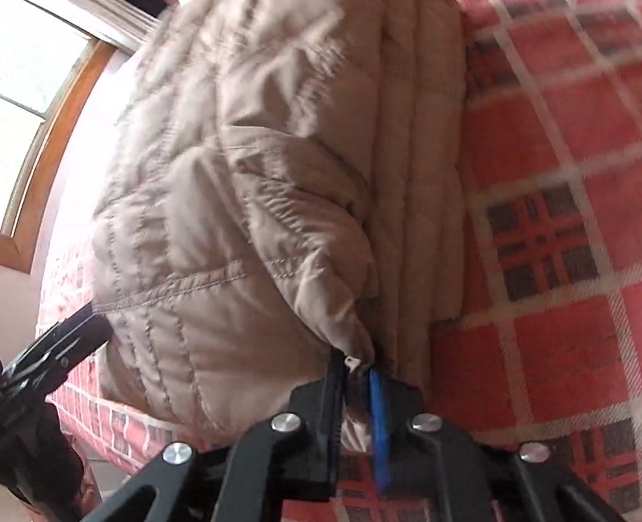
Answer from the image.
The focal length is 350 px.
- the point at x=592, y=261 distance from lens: 11 cm.
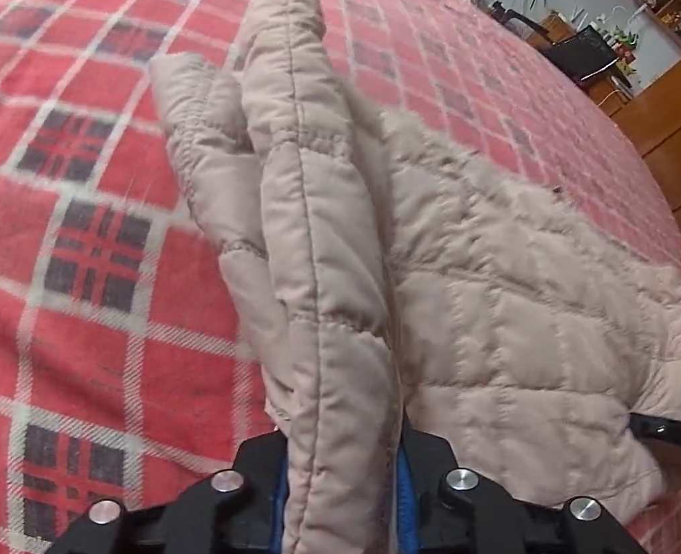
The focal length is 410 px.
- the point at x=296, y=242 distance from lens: 11 cm.
